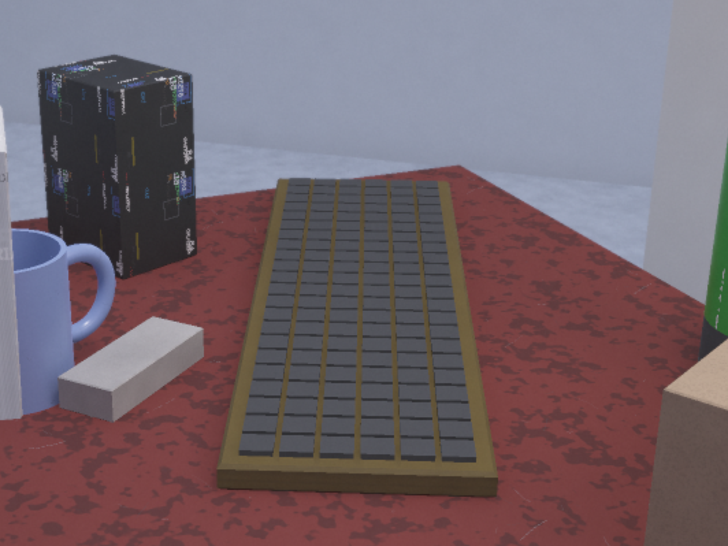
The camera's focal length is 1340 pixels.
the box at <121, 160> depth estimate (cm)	83.2
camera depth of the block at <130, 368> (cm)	69.9
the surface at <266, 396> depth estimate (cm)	67.9
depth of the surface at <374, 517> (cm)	60.7
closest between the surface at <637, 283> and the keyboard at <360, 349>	keyboard at <360, 349>
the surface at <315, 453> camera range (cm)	63.1
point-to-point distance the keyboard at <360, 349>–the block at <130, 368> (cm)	12.7
